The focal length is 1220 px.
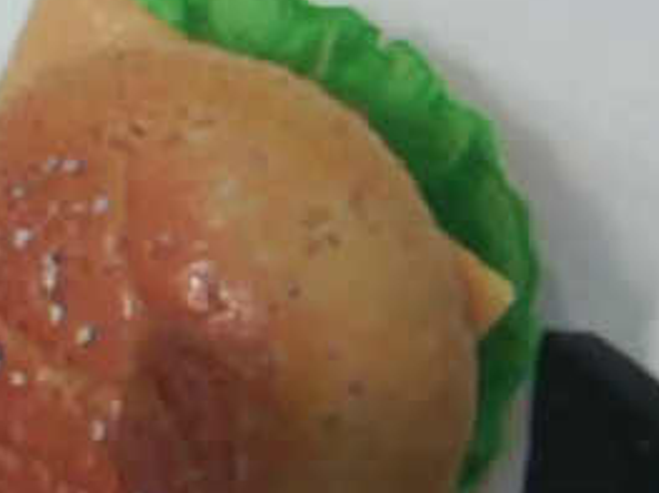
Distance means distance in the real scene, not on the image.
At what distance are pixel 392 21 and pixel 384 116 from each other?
32mm

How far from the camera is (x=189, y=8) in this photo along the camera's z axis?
21.8 centimetres

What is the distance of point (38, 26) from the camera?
19.2cm

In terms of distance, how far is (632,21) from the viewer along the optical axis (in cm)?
21.7

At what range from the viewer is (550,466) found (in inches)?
4.67

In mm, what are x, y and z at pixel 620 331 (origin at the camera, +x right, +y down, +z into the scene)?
(49, 14, 217)

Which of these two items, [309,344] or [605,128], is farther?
[605,128]

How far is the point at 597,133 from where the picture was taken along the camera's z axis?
0.718ft

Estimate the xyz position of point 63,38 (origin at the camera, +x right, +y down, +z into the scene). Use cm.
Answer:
(-4.2, -3.3, 18.9)

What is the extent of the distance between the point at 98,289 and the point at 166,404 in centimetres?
1.5

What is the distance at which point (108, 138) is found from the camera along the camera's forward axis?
14.1cm

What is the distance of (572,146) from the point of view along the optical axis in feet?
0.723

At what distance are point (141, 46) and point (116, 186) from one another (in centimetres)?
5.3

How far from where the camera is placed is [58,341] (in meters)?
0.133

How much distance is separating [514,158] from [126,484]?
115 mm

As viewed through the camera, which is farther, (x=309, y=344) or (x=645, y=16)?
(x=645, y=16)

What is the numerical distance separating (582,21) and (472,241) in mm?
48

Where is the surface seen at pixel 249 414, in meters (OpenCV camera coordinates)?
(-0.009, 0.018, 0.133)

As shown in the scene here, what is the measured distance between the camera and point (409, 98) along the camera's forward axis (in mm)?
207
